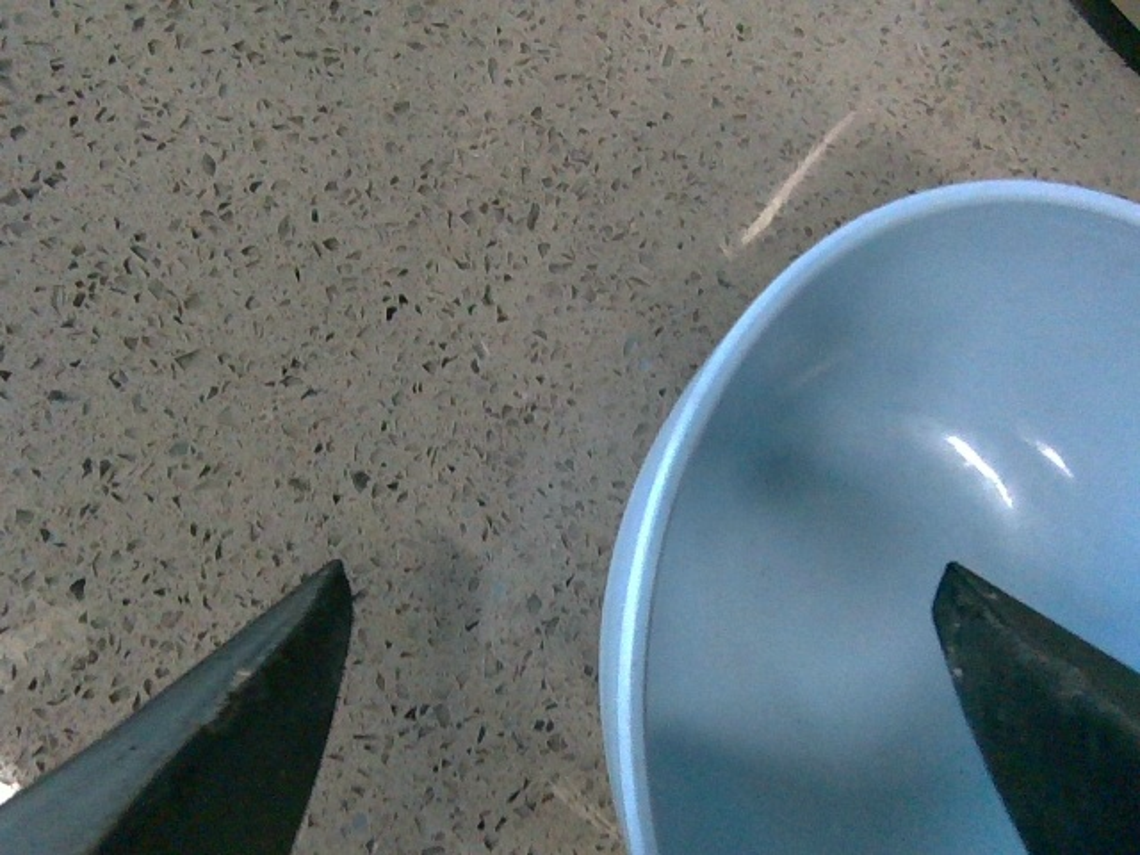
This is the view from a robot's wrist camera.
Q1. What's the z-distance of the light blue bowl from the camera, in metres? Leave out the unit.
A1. 0.132

